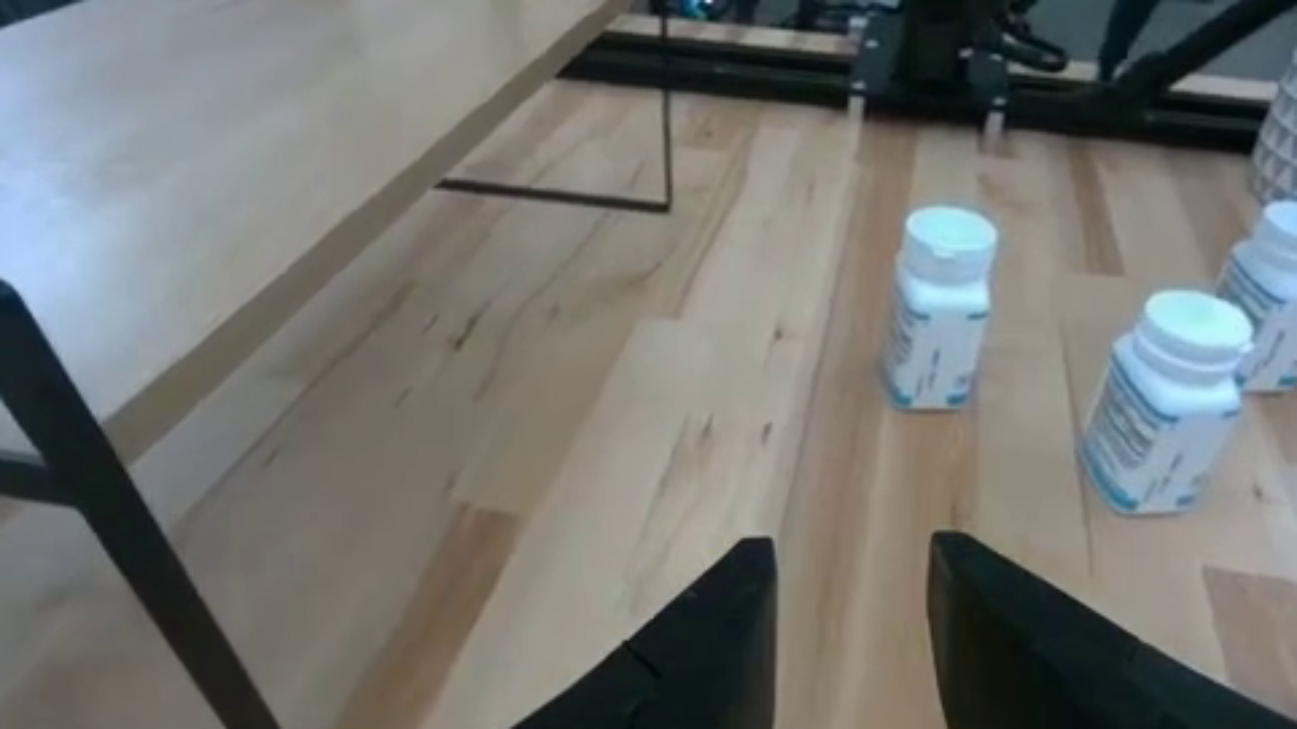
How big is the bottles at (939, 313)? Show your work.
Real size ~ 9.1 cm
Opposite edges: (929, 409), (952, 208)
Apparent size = sqrt((952 - 929)**2 + (409 - 208)**2) = 202 px
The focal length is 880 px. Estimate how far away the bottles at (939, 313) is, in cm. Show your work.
Depth = focal length * real size / apparent size = 880 * 9.1 / 202 = 39.6 cm
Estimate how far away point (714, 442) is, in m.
0.39
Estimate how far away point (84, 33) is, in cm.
32.2
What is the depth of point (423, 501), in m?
0.35
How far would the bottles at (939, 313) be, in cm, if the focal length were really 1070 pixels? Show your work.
Depth = focal length * real size / apparent size = 1070 * 9.1 / 202 = 48.2 cm
